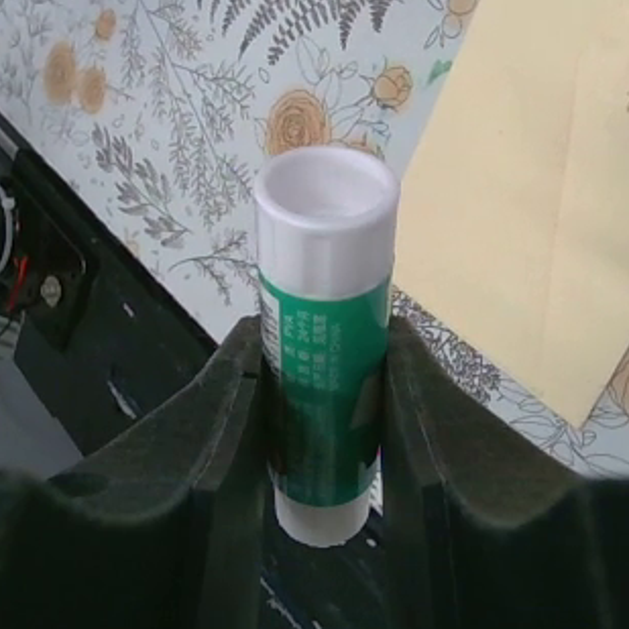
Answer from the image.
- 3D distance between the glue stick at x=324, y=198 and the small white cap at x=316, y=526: 0.06 metres.
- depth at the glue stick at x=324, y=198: 0.10 metres.
